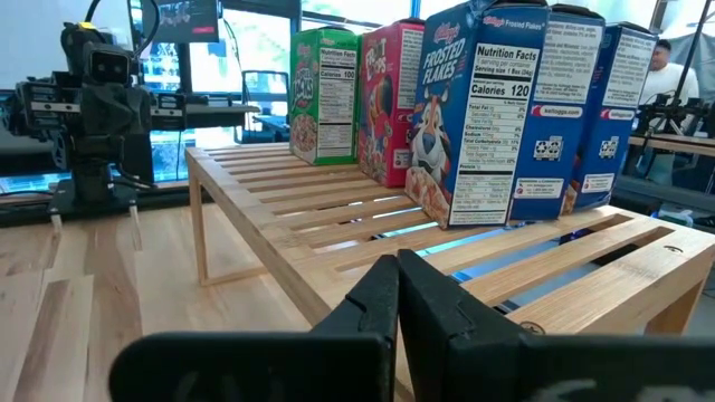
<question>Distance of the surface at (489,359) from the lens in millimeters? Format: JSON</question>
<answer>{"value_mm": 44}</answer>
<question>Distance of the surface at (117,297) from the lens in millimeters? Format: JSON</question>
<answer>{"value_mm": 408}</answer>
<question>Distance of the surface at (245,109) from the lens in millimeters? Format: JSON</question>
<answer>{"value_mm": 1188}</answer>
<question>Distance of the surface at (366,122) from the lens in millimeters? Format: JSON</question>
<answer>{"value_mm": 319}</answer>
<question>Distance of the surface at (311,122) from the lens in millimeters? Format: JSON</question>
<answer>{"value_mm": 344}</answer>
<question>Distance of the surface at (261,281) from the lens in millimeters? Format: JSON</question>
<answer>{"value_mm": 460}</answer>
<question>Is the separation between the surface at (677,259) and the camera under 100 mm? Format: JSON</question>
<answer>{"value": false}</answer>
